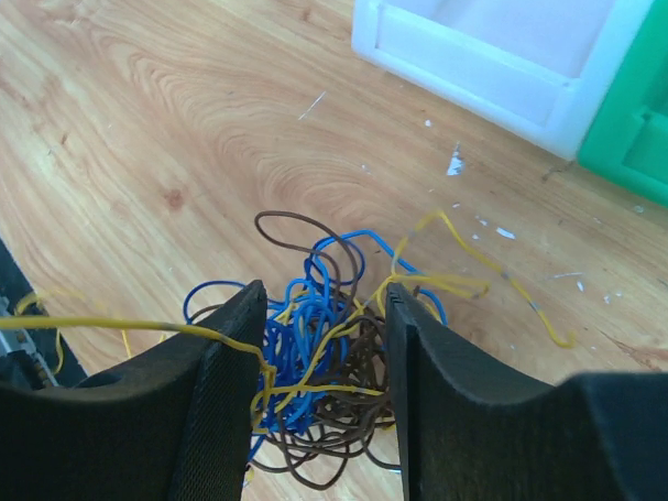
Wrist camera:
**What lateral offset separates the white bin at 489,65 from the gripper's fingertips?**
right: 2.5 in

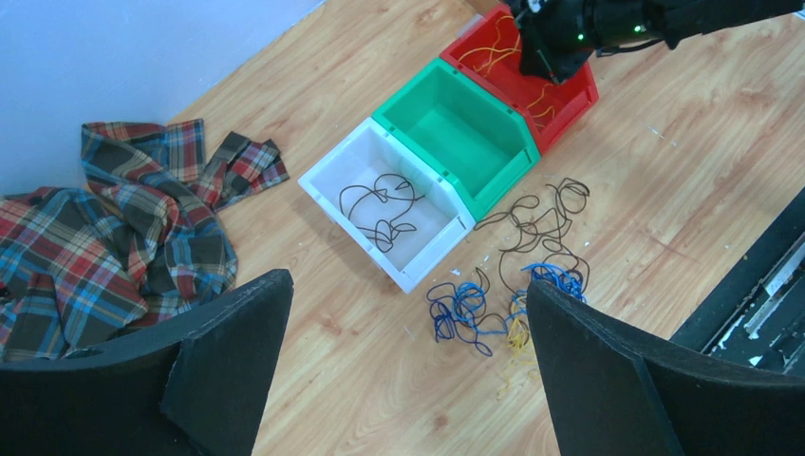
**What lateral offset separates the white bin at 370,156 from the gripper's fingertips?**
left: 2.3 in

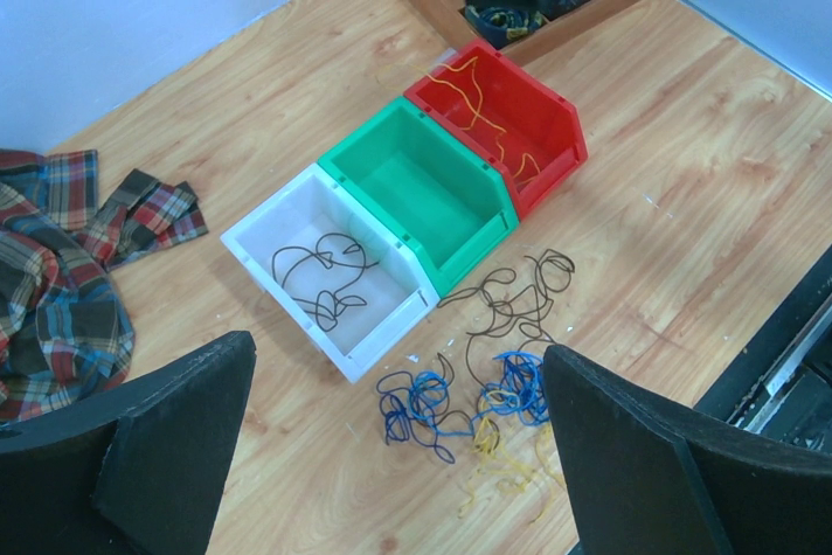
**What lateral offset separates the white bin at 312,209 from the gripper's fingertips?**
left: 3.9 in

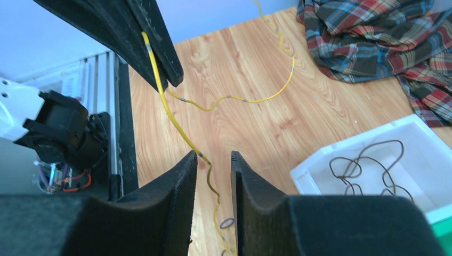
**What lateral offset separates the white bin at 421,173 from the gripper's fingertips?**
right: 11.1 in

